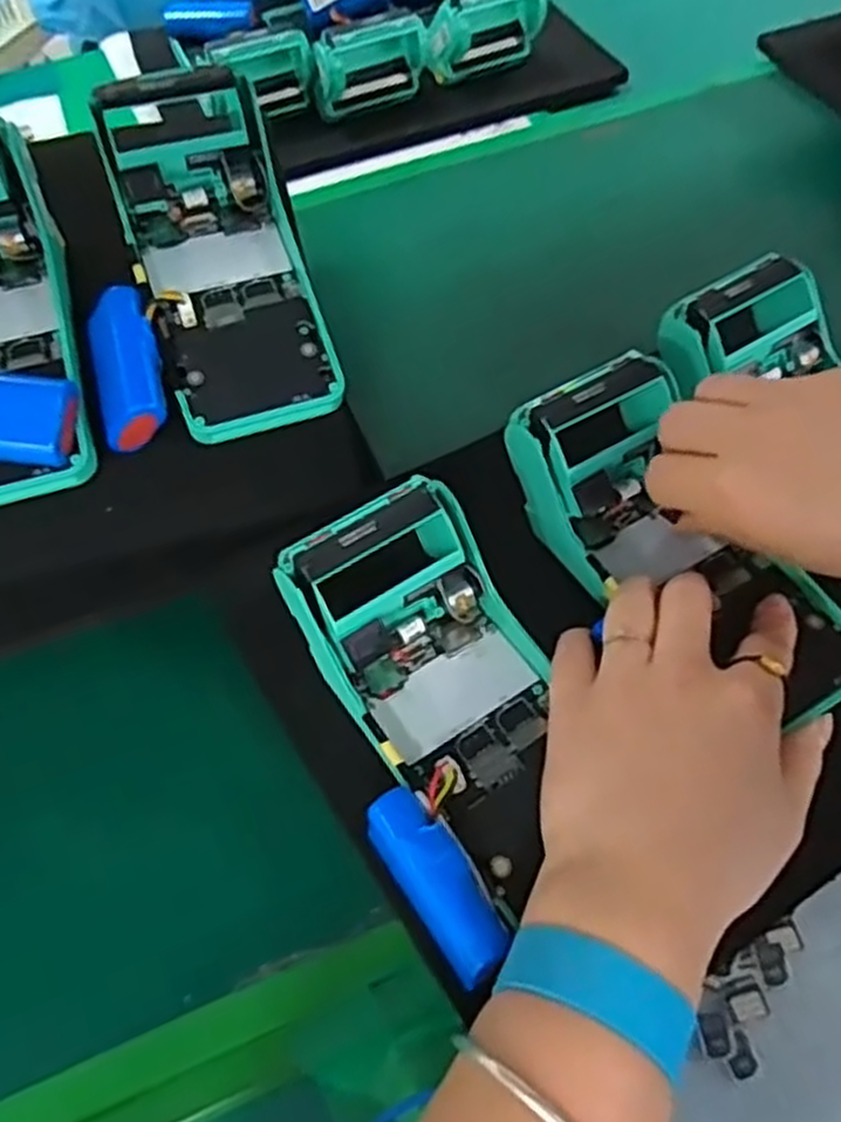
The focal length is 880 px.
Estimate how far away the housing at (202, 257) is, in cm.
40.5
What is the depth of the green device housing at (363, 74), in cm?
62.6
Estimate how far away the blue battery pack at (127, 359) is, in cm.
38.8
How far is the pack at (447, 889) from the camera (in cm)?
30.4
